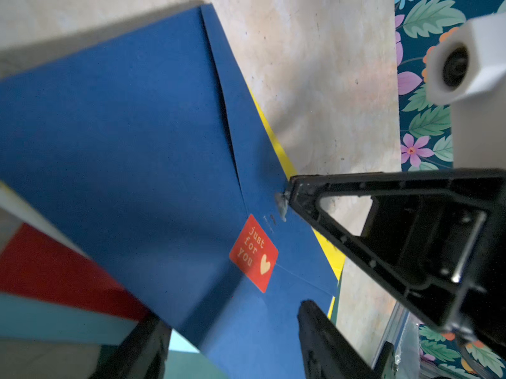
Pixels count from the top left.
To grasp the navy envelope, the jaws have to slide left.
The approach-axis offset between the TCP and the navy envelope is 18 millimetres.
The approach depth from the fingertips to the red sticker is about 36 millimetres.
Measured left/right from the fingertips, the red sticker sits 9 millimetres right.
